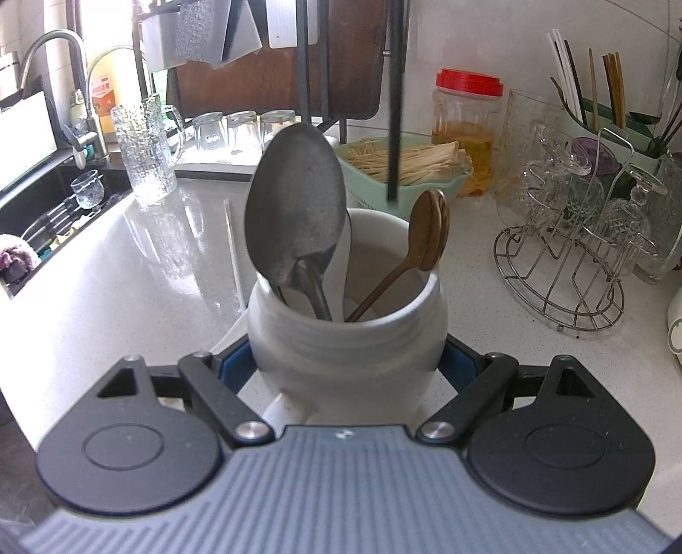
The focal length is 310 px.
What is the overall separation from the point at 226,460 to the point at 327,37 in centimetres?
44.4

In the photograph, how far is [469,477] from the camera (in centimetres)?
4.0

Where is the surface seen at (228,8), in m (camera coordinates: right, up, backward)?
(-0.148, 0.320, -0.278)

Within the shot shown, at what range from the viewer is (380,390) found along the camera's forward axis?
90 mm

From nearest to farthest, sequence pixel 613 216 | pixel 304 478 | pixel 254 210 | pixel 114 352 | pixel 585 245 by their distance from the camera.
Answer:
pixel 304 478 → pixel 254 210 → pixel 114 352 → pixel 613 216 → pixel 585 245

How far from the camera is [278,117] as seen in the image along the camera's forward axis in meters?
0.407

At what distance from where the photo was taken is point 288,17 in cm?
27.5

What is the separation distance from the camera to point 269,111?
44.0 centimetres

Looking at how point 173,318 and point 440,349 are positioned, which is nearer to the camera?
point 440,349

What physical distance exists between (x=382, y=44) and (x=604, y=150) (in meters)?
0.309

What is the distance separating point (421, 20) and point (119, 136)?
0.472 meters

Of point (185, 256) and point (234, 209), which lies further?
point (234, 209)

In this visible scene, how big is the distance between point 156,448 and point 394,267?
0.341ft

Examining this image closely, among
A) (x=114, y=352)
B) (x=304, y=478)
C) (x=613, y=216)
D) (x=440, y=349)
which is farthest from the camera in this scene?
(x=613, y=216)

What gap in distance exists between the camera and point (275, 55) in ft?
1.265

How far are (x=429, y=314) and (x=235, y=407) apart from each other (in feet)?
0.204

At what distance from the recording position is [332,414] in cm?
9.4

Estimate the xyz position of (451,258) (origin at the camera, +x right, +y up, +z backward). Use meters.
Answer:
(0.106, 0.004, -0.306)

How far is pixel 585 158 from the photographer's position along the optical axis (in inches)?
8.73

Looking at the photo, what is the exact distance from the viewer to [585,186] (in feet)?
0.772

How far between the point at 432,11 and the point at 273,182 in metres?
0.444

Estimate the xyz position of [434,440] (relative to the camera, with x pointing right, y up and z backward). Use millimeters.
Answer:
(17, -34, -52)
